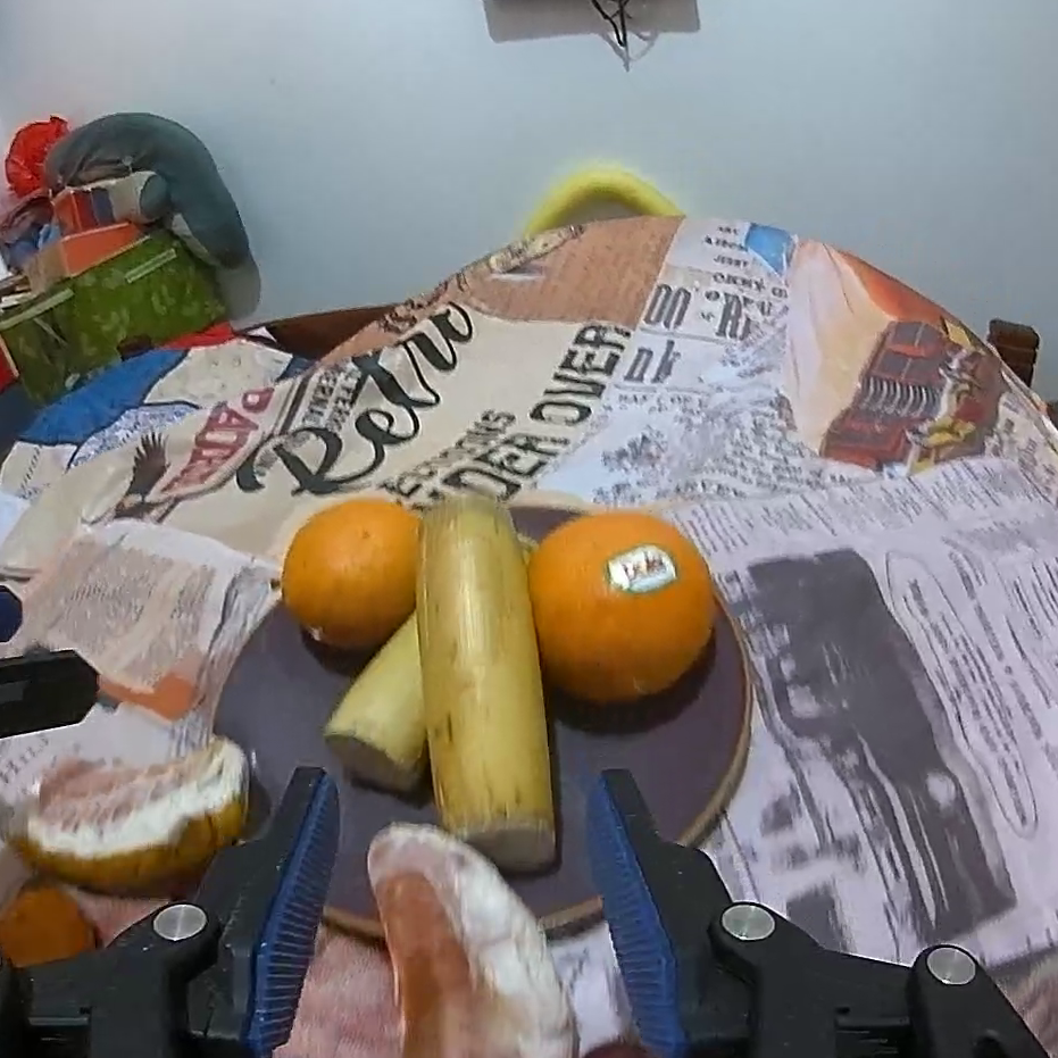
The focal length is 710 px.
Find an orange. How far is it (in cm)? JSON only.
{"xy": [619, 586], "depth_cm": 20.7}
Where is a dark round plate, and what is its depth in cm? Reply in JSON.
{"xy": [682, 740], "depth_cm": 21.9}
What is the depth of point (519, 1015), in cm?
14.3
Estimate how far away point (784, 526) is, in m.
0.291
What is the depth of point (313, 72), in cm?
117.3
